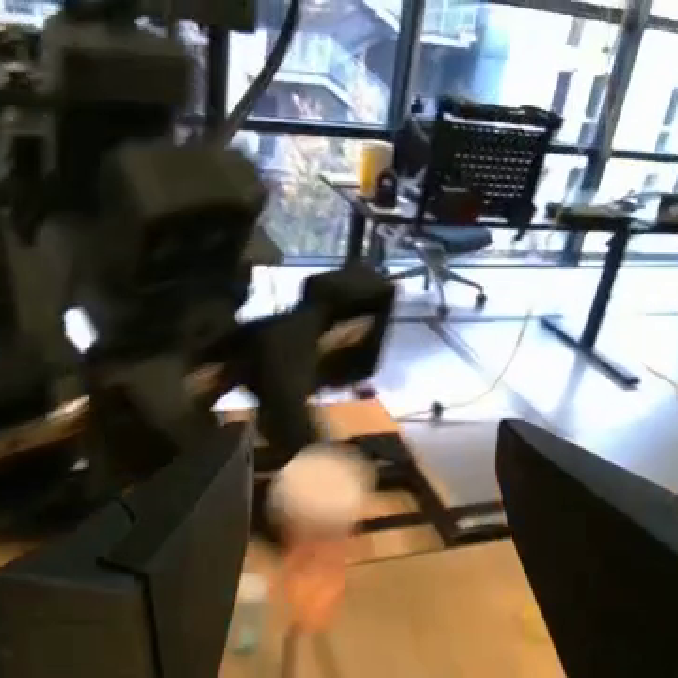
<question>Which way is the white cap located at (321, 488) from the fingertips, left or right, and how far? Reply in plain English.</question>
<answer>Measured left/right from the fingertips, the white cap located at (321, 488) sits 12mm left.</answer>
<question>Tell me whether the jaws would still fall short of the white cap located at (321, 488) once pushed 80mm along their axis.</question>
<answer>no</answer>
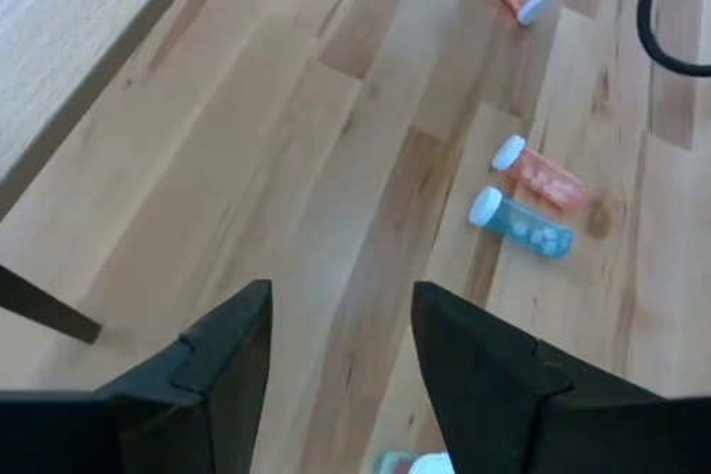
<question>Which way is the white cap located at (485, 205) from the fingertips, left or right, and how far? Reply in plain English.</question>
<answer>Measured left/right from the fingertips, the white cap located at (485, 205) sits 104mm right.</answer>
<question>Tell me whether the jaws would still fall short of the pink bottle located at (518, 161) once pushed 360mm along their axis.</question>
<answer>no</answer>
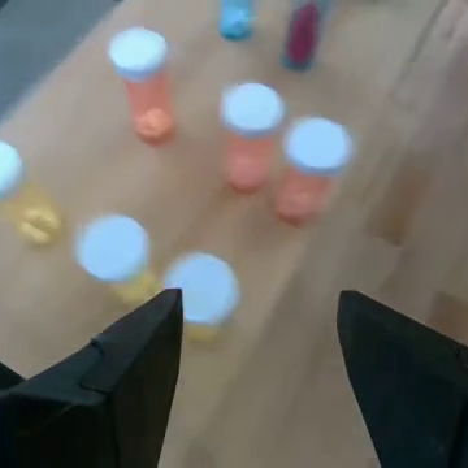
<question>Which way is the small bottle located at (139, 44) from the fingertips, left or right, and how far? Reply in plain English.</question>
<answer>Measured left/right from the fingertips, the small bottle located at (139, 44) sits 53mm left.</answer>
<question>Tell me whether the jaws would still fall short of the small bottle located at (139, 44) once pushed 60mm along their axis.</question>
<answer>yes</answer>
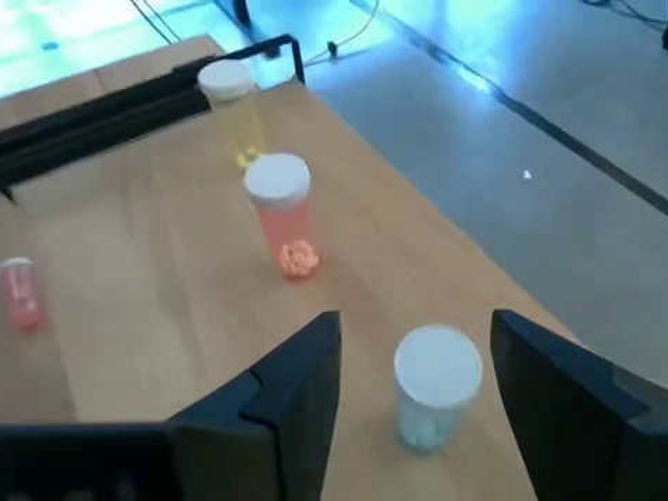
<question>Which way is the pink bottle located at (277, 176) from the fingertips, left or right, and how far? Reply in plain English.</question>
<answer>Measured left/right from the fingertips, the pink bottle located at (277, 176) sits 53mm left.</answer>
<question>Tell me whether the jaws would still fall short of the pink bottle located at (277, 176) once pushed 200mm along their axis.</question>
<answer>no</answer>
